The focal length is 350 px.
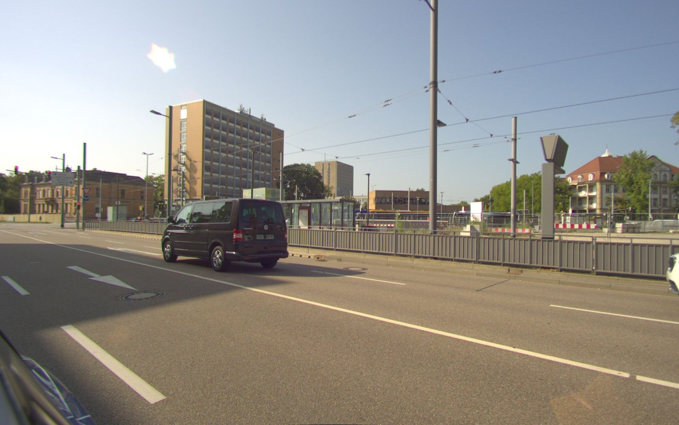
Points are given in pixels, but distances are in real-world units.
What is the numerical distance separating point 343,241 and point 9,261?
11.4 meters

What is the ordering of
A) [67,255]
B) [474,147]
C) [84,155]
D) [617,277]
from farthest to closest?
1. [84,155]
2. [474,147]
3. [67,255]
4. [617,277]

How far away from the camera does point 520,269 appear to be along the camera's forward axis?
9.74 meters

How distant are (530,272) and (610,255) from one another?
71.1 inches

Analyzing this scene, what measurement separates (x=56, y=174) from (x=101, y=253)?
106 feet

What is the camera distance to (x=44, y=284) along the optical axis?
25.2 ft

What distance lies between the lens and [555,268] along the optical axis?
30.6 ft

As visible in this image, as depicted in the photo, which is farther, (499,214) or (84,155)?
(499,214)

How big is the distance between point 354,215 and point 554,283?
18974 millimetres

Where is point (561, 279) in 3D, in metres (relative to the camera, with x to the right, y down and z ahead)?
(5.65, 1.64, 8.77)

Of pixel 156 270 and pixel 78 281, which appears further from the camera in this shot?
pixel 156 270

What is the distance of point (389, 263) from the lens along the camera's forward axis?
12.0 m

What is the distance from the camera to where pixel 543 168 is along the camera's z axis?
9592 millimetres

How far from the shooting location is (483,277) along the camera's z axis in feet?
32.2

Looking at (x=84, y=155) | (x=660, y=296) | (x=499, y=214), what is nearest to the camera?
(x=660, y=296)

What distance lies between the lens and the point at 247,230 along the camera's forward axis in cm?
855

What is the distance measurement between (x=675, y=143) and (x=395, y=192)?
44.2m

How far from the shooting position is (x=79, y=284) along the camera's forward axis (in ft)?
25.1

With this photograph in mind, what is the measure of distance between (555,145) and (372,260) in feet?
21.9

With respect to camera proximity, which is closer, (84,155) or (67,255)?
(67,255)

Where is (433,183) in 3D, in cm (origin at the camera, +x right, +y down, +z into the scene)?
(329, -88, 1171)

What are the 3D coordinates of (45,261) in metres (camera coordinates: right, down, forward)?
(-9.38, 1.59, 11.48)

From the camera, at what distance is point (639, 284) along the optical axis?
26.5 feet
